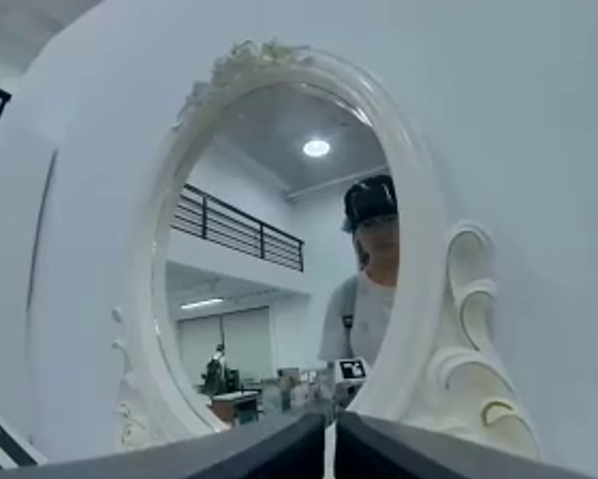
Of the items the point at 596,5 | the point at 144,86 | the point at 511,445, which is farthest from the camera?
the point at 144,86

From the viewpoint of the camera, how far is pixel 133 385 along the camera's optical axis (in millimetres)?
497

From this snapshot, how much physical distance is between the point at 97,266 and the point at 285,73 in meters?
0.619

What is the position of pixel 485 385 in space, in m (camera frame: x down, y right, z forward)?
(0.141, 0.177, 0.259)

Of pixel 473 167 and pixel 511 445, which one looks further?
pixel 473 167

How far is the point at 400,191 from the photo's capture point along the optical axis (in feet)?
1.162

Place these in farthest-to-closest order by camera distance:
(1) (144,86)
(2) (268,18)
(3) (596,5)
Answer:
1. (1) (144,86)
2. (2) (268,18)
3. (3) (596,5)

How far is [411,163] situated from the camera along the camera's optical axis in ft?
1.161

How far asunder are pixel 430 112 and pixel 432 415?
0.368 meters

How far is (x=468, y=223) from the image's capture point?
303mm

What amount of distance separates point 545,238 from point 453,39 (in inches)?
12.67

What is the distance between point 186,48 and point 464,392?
3.116ft

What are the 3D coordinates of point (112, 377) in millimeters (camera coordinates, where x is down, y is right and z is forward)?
(286, -404, 614)

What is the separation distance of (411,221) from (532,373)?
0.213m

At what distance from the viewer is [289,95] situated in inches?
20.91

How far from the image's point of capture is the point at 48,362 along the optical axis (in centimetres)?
79.1

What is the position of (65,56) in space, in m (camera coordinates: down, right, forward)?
(-1.103, -1.435, 1.622)

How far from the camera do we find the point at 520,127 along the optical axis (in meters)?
0.331

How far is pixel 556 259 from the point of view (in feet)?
0.921

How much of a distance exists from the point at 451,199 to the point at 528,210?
0.089 meters

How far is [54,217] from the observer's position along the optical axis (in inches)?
37.91

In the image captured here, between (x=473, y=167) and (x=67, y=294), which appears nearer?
(x=473, y=167)

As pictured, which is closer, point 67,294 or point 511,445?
point 511,445
